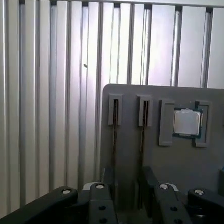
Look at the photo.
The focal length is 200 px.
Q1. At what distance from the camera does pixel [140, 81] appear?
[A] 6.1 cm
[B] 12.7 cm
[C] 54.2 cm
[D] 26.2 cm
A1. [D]

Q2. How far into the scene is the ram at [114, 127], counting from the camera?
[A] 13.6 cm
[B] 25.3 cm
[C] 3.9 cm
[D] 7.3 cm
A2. [B]

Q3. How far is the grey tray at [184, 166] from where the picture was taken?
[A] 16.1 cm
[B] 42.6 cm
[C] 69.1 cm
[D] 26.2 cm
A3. [D]

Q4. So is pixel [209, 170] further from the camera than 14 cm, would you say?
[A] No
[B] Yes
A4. [B]

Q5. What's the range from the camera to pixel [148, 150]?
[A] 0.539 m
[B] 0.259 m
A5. [B]

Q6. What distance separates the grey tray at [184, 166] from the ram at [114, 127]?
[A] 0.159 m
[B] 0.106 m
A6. [B]

